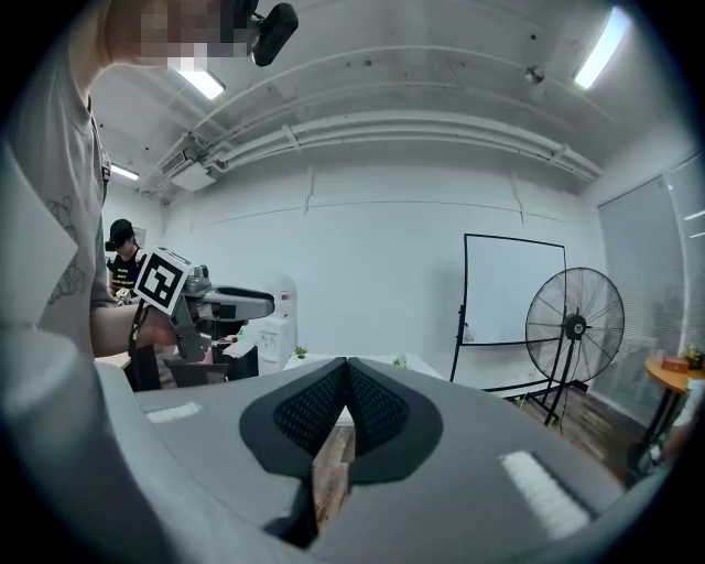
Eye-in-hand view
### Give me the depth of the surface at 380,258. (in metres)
The z-distance from the camera to the surface at 380,258 is 1.58 meters.

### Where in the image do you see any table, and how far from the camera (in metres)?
424,365, 0.95 meters

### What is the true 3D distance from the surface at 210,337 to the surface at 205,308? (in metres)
A string stretched from the surface at 210,337 to the surface at 205,308 would measure 0.06 meters.

